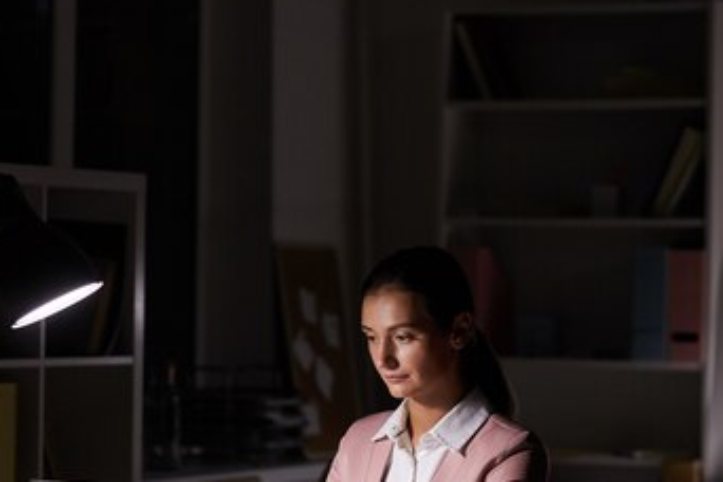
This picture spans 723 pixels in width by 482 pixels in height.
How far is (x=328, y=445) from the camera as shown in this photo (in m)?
6.66

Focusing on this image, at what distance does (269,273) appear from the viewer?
22.2ft

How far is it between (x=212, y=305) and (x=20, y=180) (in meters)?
1.88

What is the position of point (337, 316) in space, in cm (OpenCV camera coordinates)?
(-8, 24, 689)

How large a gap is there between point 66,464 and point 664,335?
1.91m

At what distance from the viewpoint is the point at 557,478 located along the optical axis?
21.1ft

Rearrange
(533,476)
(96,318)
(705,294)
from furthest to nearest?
(705,294) > (96,318) > (533,476)

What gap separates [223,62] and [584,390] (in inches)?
61.6

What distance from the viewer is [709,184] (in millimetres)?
6266

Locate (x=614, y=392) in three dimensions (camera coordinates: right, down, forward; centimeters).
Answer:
(80, 48, 673)

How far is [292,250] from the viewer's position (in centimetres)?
674

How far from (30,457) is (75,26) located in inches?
63.4

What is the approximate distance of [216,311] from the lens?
6800mm

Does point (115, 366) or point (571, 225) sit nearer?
point (115, 366)

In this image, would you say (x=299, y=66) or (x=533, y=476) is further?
(x=299, y=66)

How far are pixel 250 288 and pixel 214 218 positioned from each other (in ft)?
0.83

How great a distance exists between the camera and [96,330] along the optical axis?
17.5 ft

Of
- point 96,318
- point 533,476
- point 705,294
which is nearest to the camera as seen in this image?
point 533,476

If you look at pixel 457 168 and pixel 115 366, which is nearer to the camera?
pixel 115 366

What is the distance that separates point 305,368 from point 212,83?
0.98 meters

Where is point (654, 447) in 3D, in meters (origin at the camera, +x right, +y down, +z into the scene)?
(0.92, 0.65, 6.65)

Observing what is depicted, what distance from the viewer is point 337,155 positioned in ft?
23.2

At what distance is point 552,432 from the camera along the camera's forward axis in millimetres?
6842
